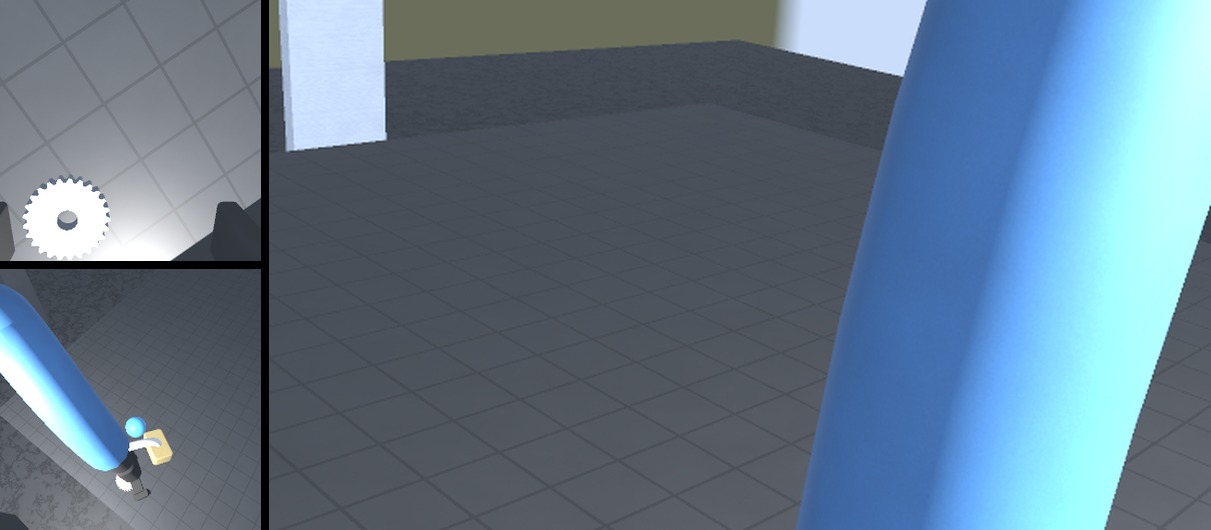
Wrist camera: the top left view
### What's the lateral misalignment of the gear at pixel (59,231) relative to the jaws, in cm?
Left: 3.6 cm

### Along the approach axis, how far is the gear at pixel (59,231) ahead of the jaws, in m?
Around 0.066 m

